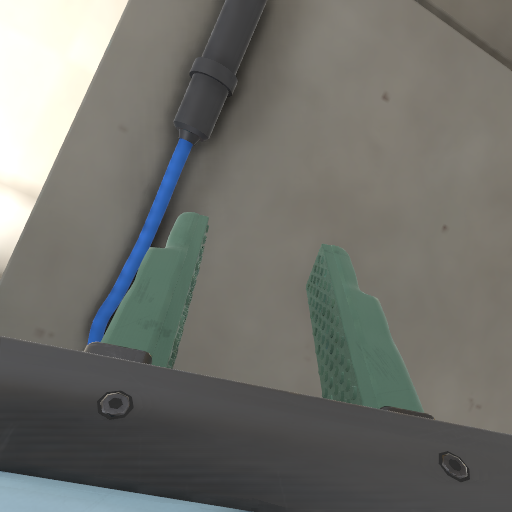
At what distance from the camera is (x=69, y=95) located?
36.23 inches

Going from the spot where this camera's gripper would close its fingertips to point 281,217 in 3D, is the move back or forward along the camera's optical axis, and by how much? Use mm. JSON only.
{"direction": "forward", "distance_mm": 81}

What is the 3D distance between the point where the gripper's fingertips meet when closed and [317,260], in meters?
0.021

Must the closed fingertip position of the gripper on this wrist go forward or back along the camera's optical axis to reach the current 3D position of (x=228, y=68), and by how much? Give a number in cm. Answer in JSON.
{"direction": "forward", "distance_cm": 4.7}

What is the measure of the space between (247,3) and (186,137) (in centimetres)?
6.9

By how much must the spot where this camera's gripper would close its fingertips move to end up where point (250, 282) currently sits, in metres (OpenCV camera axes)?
(-0.004, 0.016, 0.081)

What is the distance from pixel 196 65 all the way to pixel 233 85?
0.064 feet

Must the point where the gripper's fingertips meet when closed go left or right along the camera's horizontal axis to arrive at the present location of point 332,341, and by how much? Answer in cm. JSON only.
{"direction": "right", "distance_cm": 2.0}

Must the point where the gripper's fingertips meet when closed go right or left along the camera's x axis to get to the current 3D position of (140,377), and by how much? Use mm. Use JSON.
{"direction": "left", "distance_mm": 19}

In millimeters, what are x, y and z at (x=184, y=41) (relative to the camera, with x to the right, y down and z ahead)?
(-37, -110, 212)

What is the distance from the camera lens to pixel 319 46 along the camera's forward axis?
22.8 cm

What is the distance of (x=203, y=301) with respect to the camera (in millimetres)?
229

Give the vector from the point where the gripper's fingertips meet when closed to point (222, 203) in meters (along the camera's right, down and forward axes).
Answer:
(-0.020, -0.027, 0.073)

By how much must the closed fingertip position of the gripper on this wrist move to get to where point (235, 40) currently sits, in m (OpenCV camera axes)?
(-0.011, -0.102, 0.045)

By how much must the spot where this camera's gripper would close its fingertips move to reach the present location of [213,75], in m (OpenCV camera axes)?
(-0.021, -0.084, 0.042)

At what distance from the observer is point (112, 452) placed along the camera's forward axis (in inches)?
2.01

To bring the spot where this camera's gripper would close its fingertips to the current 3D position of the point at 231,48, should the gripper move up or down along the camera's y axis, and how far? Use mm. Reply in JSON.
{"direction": "up", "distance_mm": 98}

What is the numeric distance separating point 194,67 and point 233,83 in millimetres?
20

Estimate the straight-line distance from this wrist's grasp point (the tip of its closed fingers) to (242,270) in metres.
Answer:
0.081

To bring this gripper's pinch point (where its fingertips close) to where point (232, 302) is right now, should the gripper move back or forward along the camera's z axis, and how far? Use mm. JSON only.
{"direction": "forward", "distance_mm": 80}
